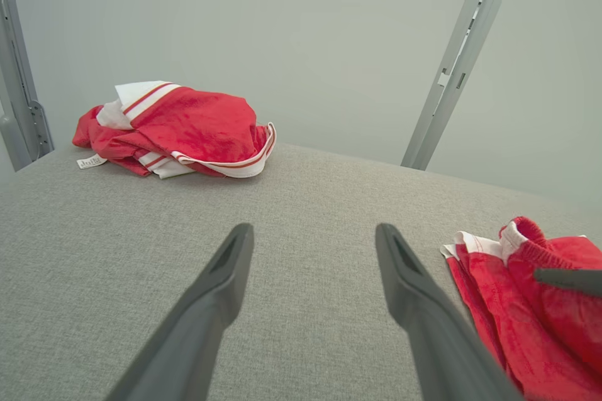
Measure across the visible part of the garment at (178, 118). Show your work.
Real size ~ 10.2 cm
Endpoints: (166, 176), (185, 86)
Size in pixels = sqrt((185 - 166)**2 + (176 - 86)**2) = 92 px
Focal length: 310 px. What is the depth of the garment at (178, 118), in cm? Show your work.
Distance = focal length * real size / size in pixels = 310 * 10.2 / 92 = 34.4 cm
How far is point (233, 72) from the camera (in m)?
0.717
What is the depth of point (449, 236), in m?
0.344
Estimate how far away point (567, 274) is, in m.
0.213
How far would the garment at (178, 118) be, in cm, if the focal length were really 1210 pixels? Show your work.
Distance = focal length * real size / size in pixels = 1210 * 10.2 / 92 = 134.2 cm
